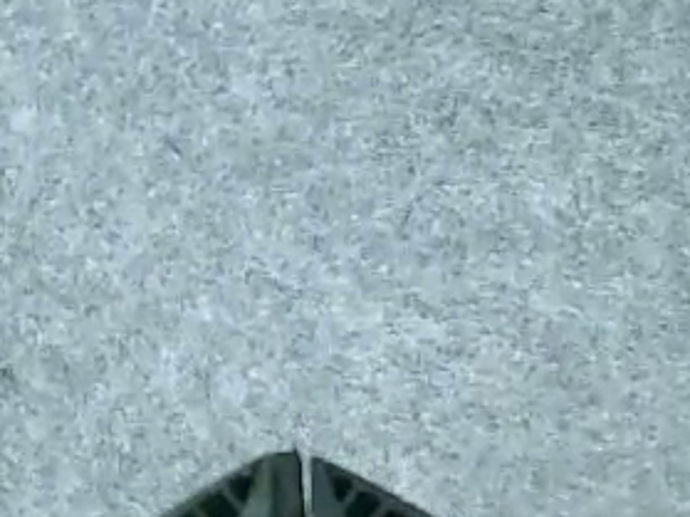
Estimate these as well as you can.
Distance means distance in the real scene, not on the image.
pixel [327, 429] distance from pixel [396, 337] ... 1.1 inches
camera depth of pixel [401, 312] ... 11.0 inches
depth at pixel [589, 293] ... 10.3 inches
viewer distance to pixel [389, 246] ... 11.3 inches
